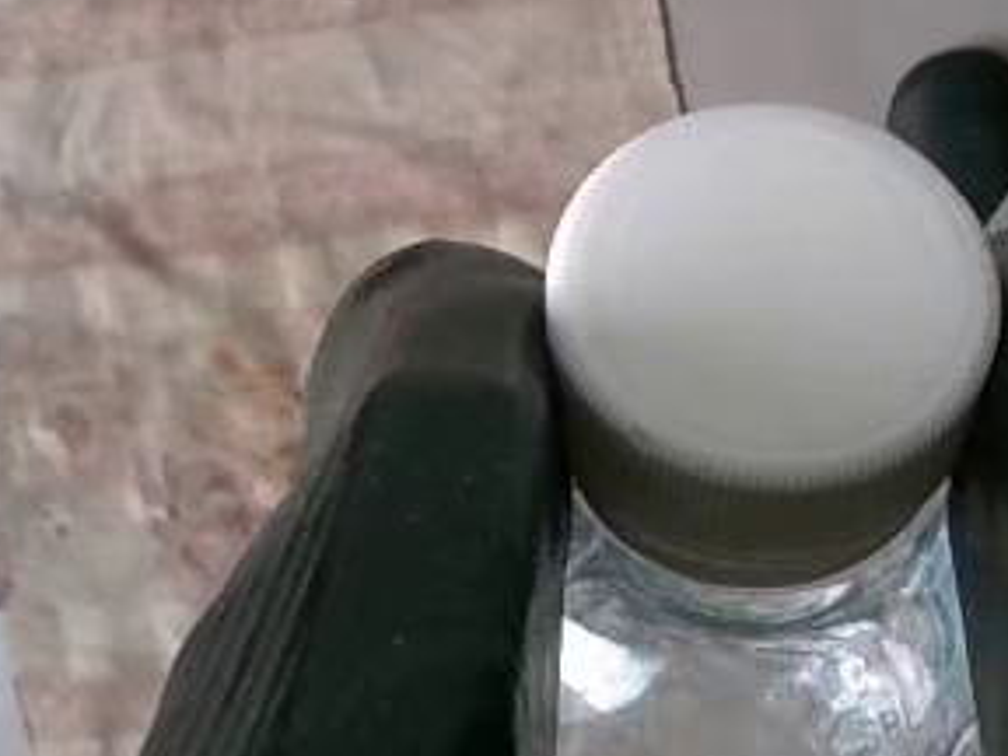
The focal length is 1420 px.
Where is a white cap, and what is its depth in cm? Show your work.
Position in the image: (771, 278)
Endpoints: (773, 106), (773, 582)
Apparent size = 582 - 106 = 476 px
True size ~ 3.0 cm
Depth = focal length * true size / apparent size = 1420 * 3.0 / 476 = 8.9 cm
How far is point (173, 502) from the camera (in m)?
0.73
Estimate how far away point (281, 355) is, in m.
0.71
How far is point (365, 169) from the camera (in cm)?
68.6
